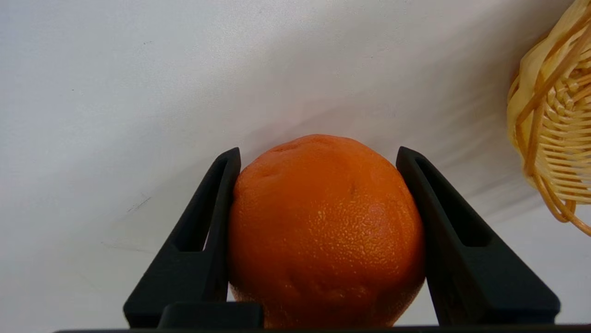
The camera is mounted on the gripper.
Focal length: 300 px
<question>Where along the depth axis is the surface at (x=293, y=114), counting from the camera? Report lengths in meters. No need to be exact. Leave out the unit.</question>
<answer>0.15</answer>
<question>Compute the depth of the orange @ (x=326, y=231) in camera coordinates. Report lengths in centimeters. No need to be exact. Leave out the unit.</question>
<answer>8</answer>
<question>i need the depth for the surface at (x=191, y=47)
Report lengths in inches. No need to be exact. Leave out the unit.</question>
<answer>6</answer>
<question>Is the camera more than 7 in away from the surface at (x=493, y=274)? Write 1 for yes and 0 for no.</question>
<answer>0</answer>
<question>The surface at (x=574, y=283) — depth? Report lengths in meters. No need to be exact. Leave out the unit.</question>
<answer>0.20</answer>
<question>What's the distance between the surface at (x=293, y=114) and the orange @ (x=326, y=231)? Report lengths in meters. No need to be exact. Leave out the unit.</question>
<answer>0.09</answer>
